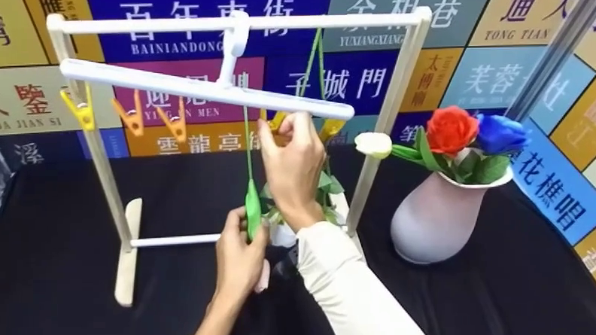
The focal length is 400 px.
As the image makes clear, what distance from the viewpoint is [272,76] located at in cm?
81.6

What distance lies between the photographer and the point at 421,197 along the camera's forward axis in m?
0.684

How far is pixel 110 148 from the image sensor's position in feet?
2.854

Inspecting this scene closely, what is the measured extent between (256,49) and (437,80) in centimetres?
42.0

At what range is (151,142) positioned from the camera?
2.915 ft

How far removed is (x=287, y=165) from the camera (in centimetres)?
48.8

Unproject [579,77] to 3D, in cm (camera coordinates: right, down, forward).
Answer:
(56.2, -18.3, 88.5)

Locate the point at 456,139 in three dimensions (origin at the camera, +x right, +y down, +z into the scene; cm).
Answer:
(21.5, -3.9, 58.0)

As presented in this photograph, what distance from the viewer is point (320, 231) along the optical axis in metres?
0.464

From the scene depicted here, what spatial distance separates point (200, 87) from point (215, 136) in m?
0.444

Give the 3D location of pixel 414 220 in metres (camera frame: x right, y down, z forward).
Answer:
(0.191, 0.088, 0.704)

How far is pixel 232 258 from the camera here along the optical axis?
1.731 ft

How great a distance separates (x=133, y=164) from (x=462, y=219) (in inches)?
26.72

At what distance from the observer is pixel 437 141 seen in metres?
0.596

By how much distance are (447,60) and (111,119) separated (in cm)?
73.6

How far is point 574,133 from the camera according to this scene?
0.913 m
